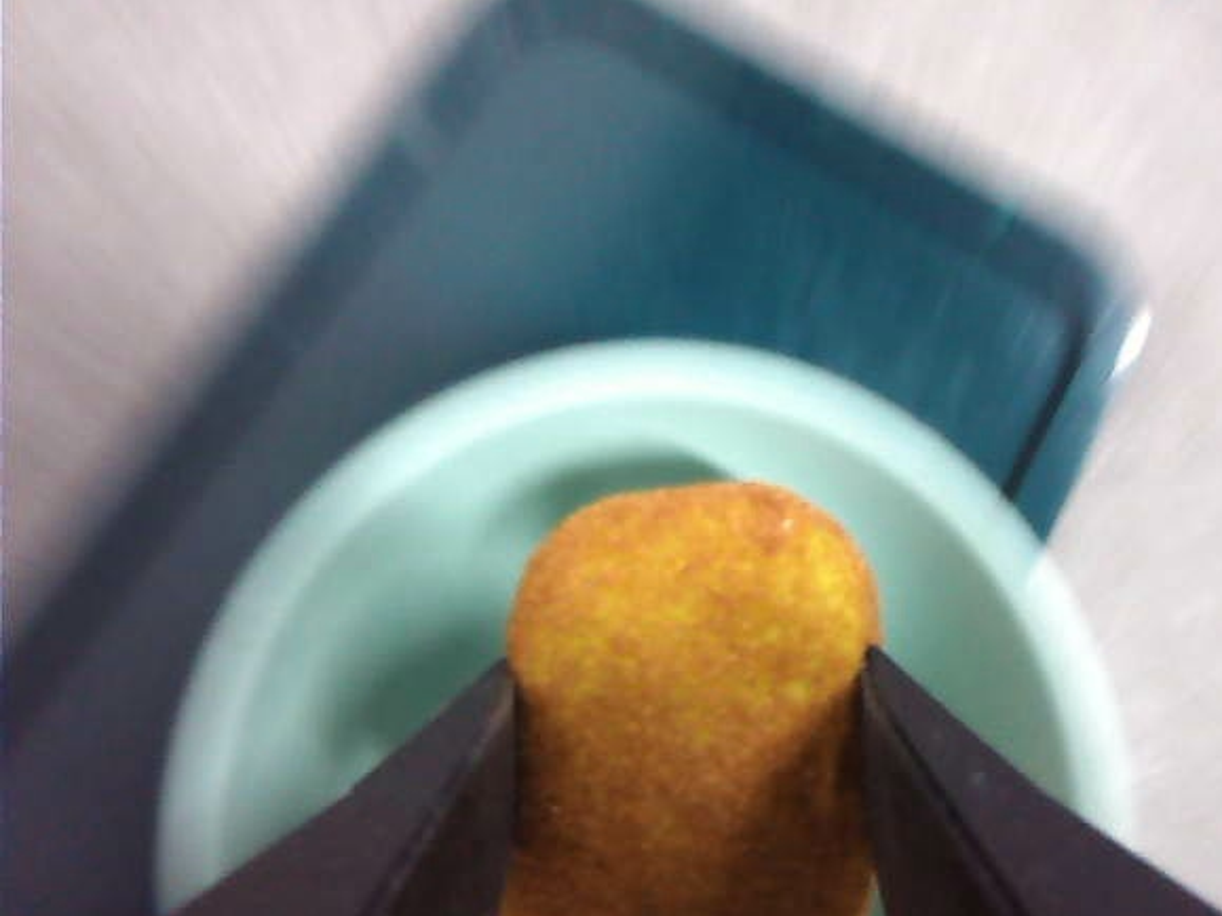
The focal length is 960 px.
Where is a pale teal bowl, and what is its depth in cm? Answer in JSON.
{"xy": [353, 663], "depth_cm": 17.2}
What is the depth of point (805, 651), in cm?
10.5
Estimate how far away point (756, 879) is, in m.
0.102
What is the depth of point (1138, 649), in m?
0.201
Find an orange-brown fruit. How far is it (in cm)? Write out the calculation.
Pixel: (697, 621)
Endpoints: (525, 717), (856, 726)
Apparent span = √((856 - 525)² + (726 - 717)²) = 331 px
Actual span ≈ 3.7 cm
Distance from the camera = focal length · actual span / apparent span = 960 · 3.7 / 331 = 10.7 cm
